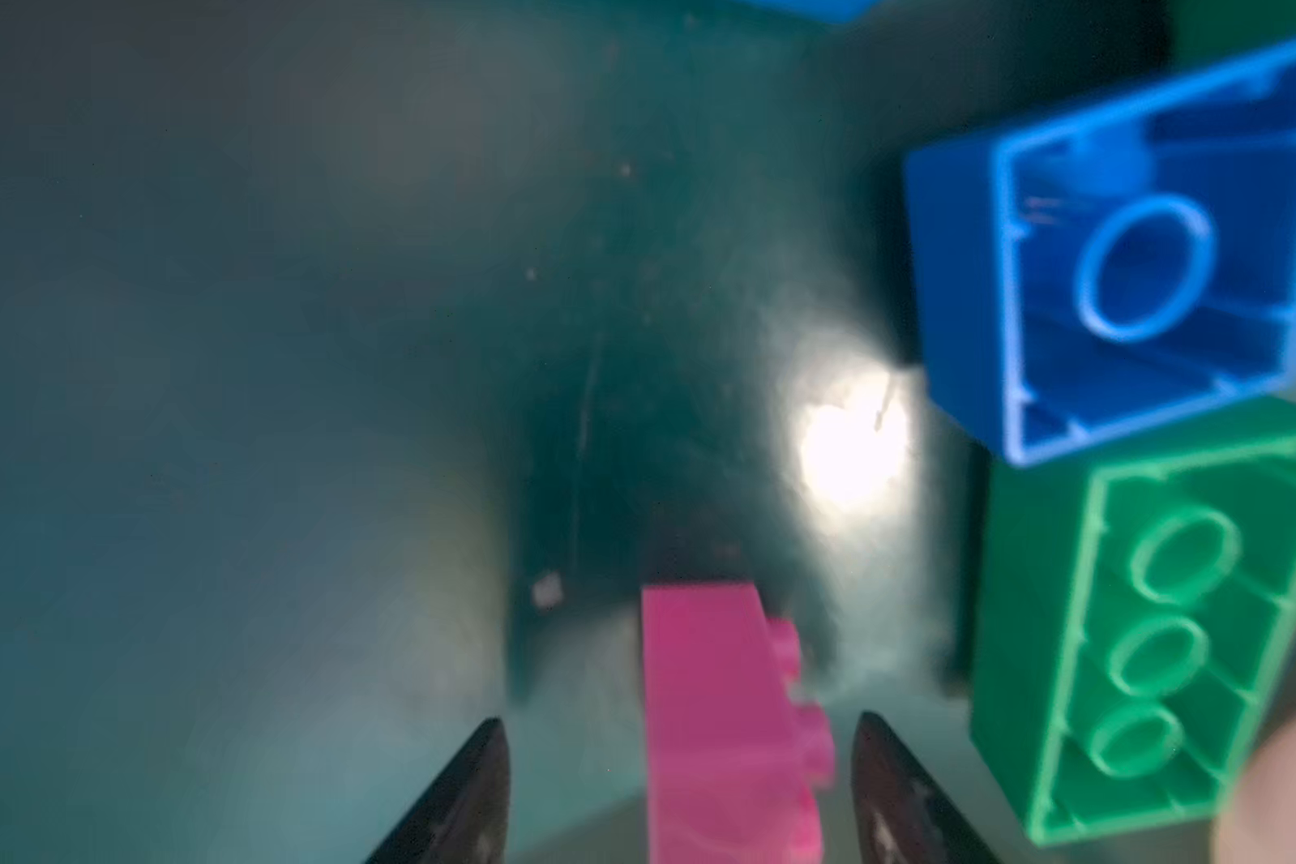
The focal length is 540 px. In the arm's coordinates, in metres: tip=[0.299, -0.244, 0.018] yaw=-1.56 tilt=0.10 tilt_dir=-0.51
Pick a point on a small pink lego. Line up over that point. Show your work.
Small pink lego: at (712, 716)
Where the gripper would land: (674, 686)
Error right in the picture ≈ 0.003 m
Error up in the picture ≈ 0.021 m, ignoring height (the point only appears below the landing spot because of the viewpoint)
Picture right, in the arm's axes = (cos(yaw), sin(yaw)) = (cos(-1.56), sin(-1.56)) = (0.011, -1.000)
Picture up, in the arm's axes = (-sin(yaw), cos(yaw)) = (1.000, 0.011)
Move = error right · picture right + error up · picture up = 0.003 · (0.011, -1.000) + 0.021 · (1.000, 0.011) = (0.021, -0.003) m
New position = tip + move = (0.299, -0.244) + (0.021, -0.003) = (0.320, -0.247) m
Distance to move = √(0.021² + (-0.003)²) = 0.021 m
Lined up before the move (within 0.02 m)? 0.021 ≥ 0.02, so no
